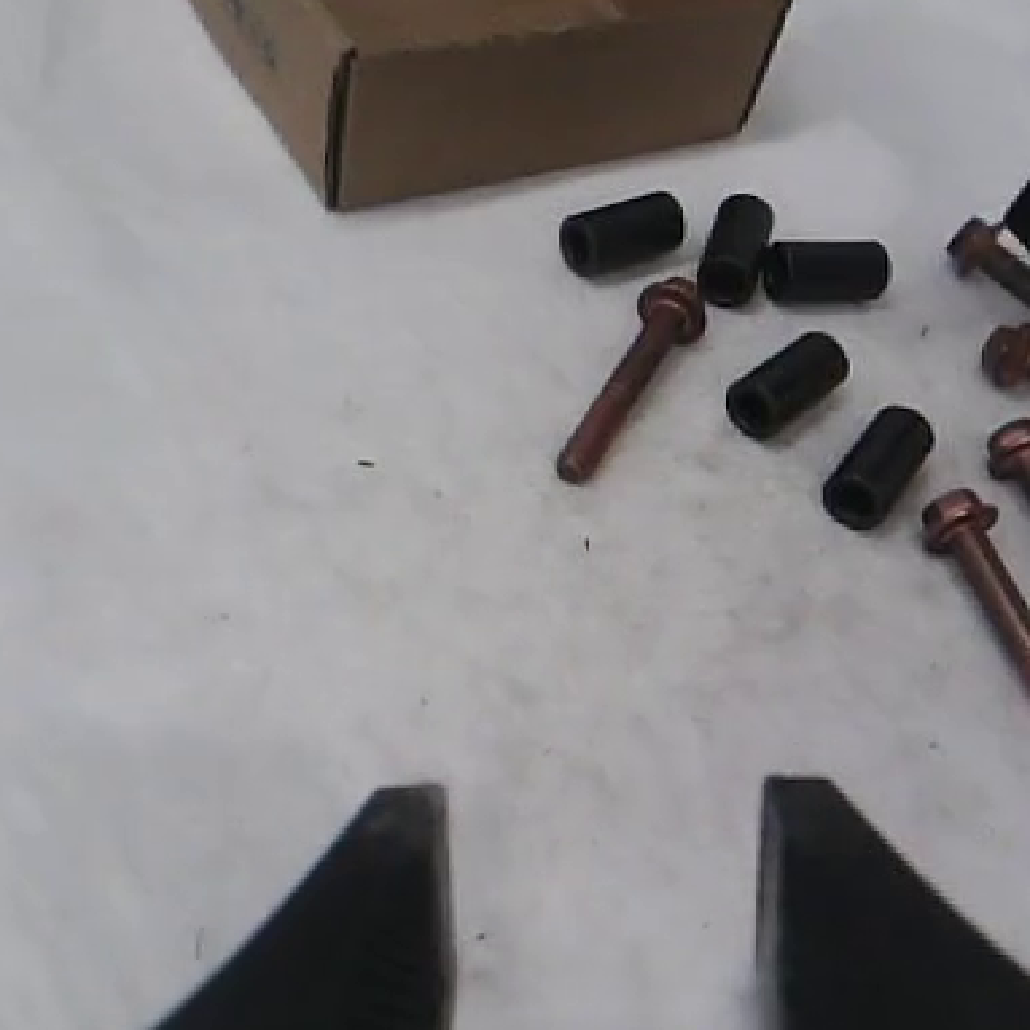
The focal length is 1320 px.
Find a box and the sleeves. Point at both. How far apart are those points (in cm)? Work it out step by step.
Box: at (509, 49), depth ≈ 35.9 cm
Sleeves: at (789, 380), depth ≈ 35.5 cm
Gap in the image plane ≈ 11.7 cm
Depth gap = 35.9 - 35.5 = 0.4 cm
Straight-line distance = √(gap in the image plane² + depth gap²) = √(11.7² + 0.4²) = 11.7 cm
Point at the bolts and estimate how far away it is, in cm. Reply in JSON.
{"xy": [1012, 625], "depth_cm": 32.8}
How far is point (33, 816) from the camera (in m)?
0.250
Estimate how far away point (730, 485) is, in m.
0.347
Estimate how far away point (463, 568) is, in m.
0.310
